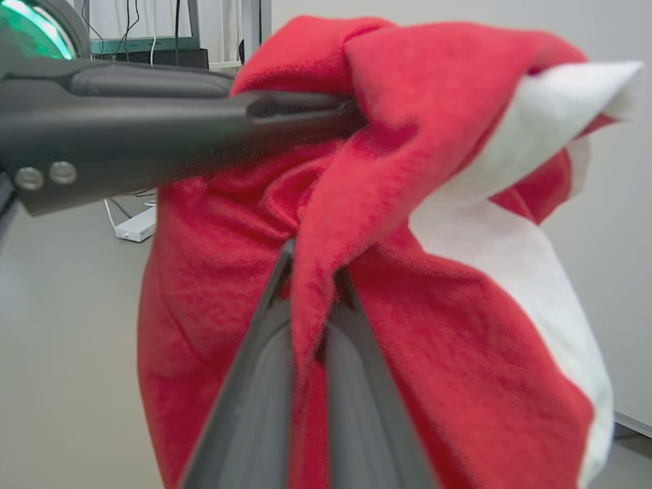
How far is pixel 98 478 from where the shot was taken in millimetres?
579

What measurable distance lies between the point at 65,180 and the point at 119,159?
1.2 centimetres

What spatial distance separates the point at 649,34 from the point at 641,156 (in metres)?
0.145

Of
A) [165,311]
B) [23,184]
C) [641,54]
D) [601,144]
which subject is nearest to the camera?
[23,184]

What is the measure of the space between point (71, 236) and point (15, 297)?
313 millimetres

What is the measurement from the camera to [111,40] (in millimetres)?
1468

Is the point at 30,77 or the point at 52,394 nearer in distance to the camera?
the point at 30,77

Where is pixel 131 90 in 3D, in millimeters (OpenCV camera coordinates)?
(-49, -39, 96)

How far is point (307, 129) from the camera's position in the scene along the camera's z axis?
0.327ft

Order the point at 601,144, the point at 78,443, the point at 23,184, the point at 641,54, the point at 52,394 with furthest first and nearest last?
the point at 52,394
the point at 78,443
the point at 601,144
the point at 641,54
the point at 23,184

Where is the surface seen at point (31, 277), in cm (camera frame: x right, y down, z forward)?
(-77.1, 8.8, 99.4)

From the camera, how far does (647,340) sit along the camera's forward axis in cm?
57.8

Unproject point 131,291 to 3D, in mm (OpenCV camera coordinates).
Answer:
(-486, 118, 972)

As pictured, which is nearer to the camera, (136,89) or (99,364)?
(136,89)

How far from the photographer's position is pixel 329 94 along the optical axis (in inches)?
3.96

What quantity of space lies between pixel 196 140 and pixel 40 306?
104.8cm

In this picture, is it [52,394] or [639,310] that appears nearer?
[639,310]

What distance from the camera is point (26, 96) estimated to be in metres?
0.080

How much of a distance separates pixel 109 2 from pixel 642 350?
1.932 meters

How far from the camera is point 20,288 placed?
0.957 metres

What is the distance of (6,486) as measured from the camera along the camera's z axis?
552mm

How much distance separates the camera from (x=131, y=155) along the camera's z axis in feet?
0.290

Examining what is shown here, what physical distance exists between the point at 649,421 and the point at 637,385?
2.67 inches
